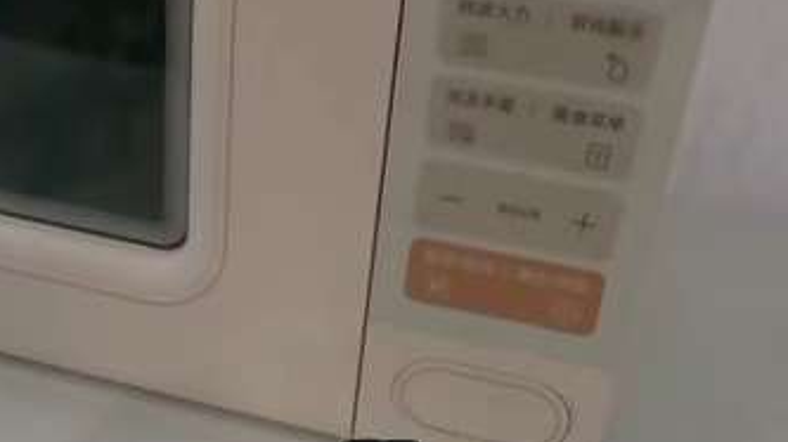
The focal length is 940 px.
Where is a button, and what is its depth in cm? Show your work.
Pixel: (448, 398)
Endpoints: (392, 386), (568, 425)
Size in the image = sqrt((568 - 392)^2 + (425 - 386)^2) = 180 px
Physical size ≈ 5.7 cm
Distance = focal length * physical size / size in the image = 940 * 5.7 / 180 = 29.8 cm
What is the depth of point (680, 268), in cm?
47.5
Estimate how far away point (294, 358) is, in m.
0.315
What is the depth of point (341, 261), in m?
0.294
